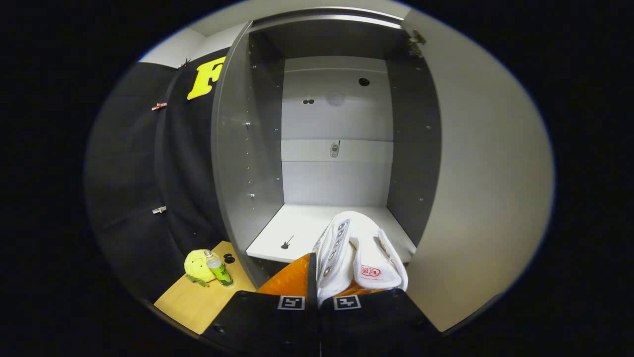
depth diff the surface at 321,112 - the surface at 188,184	-14.9 centimeters.
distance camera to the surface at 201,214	65.1 centimeters.
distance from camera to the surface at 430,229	22.2 centimeters.
